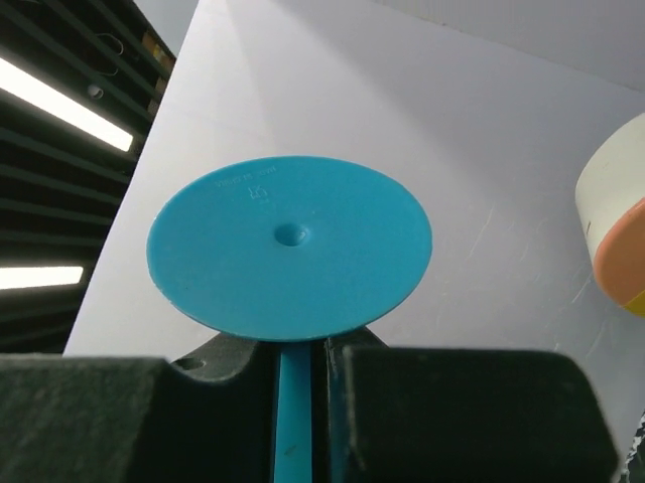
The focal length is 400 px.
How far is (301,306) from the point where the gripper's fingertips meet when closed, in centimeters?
6.0

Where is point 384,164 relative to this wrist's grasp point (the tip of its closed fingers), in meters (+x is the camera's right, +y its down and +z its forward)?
(0.114, -0.156, 0.534)

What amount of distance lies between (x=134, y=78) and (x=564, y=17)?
239.1 centimetres

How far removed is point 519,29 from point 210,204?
0.708m

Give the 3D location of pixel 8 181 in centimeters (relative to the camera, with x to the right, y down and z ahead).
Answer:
(-147.1, -29.8, 183.2)

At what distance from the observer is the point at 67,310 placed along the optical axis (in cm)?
233.1

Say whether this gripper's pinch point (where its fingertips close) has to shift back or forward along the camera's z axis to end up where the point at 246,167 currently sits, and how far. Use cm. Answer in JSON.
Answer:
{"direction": "back", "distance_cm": 2.6}

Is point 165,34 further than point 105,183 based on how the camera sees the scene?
No

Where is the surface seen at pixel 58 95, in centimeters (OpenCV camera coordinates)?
(-127.1, -72.3, 188.5)

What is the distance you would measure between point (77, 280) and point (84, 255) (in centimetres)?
21.9

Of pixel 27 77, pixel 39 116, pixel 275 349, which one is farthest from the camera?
pixel 39 116

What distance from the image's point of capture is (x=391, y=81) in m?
0.685

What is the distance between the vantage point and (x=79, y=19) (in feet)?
6.122

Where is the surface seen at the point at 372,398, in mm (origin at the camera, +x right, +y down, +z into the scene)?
(4, 13, 33)

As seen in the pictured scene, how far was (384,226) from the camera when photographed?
0.106 metres

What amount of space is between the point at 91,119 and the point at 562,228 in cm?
231.4

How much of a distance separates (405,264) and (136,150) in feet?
9.434

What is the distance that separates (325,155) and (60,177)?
2029 millimetres

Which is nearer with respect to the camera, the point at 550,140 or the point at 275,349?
the point at 275,349

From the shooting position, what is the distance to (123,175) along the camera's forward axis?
2.601 m

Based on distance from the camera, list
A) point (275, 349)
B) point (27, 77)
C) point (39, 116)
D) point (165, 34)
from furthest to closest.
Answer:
point (39, 116)
point (27, 77)
point (165, 34)
point (275, 349)

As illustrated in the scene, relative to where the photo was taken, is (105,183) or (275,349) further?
(105,183)

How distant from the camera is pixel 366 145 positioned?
2.251 feet

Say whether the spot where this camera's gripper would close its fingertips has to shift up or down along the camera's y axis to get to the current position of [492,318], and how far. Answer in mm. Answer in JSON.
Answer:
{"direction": "down", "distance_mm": 107}

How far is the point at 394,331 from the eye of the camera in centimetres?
67.9

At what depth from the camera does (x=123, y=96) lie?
229.1cm

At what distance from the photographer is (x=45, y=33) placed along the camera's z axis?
67.44 inches
